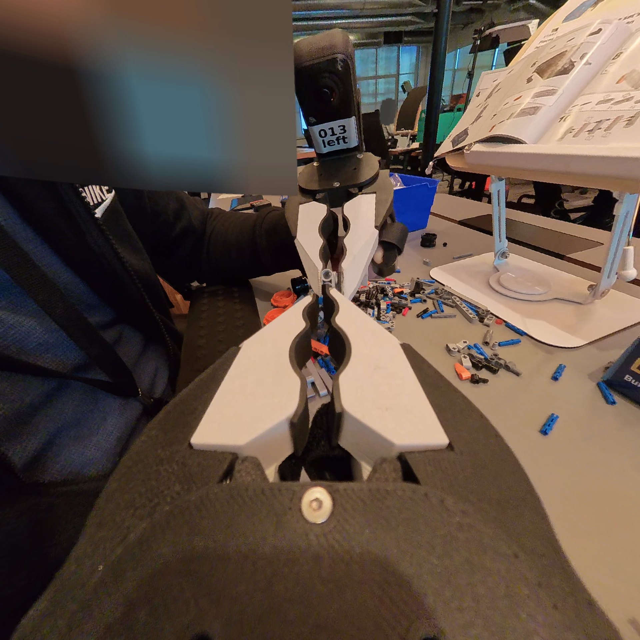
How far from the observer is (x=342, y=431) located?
0.08m

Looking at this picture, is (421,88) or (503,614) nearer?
(503,614)

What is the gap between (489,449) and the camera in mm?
63

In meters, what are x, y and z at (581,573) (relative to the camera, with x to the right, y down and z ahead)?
(0.146, 0.142, 0.150)

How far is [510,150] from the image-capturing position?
295 mm

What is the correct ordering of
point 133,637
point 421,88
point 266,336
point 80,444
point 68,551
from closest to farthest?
point 133,637 → point 266,336 → point 68,551 → point 80,444 → point 421,88

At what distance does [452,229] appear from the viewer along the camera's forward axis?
1.993 feet

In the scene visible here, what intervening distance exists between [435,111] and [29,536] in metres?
1.35

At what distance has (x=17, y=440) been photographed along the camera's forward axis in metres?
0.15

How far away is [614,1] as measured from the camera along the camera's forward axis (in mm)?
289

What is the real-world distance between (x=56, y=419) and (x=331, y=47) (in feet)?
1.00

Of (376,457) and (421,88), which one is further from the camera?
(421,88)

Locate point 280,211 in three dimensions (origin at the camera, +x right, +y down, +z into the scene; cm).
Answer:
(-5.3, -14.8, 36.7)

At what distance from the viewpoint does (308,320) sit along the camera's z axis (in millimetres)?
116

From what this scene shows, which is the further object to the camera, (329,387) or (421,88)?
(421,88)

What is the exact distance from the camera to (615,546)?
0.16 m

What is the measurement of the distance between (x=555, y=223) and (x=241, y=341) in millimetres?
695

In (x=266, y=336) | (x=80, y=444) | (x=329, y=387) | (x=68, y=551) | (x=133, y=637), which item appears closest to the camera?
(x=133, y=637)

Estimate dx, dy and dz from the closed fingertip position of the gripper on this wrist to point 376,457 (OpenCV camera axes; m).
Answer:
(0.014, 0.050, -0.085)

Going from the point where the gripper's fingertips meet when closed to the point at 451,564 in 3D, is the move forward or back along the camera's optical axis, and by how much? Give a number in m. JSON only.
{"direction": "back", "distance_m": 0.110}

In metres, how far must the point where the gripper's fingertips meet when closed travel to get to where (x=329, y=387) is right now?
0.14

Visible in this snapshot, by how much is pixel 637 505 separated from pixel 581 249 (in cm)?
45.6

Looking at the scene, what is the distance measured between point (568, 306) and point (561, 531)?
280 mm

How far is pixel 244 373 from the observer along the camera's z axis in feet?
0.27

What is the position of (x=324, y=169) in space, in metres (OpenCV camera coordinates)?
(0.004, -0.136, 0.243)

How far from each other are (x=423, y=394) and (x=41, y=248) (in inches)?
10.86

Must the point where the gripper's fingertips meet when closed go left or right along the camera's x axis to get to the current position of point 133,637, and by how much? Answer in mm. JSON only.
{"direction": "left", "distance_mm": 26}
